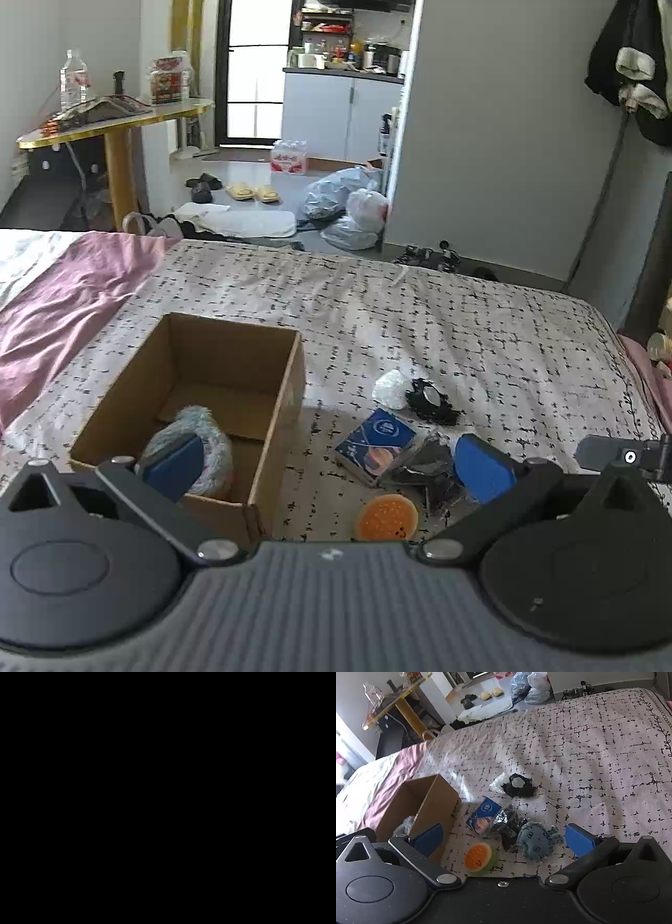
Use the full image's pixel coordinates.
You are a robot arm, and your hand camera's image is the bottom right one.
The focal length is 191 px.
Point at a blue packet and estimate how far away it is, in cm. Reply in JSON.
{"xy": [484, 815], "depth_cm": 36.9}
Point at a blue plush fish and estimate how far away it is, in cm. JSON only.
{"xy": [536, 839], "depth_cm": 28.1}
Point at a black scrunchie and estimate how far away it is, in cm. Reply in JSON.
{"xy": [519, 786], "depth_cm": 39.0}
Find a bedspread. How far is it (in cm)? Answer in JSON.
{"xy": [600, 750], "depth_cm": 38.3}
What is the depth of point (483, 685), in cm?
259.5
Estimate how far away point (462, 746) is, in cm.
65.9
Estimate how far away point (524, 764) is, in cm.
45.7
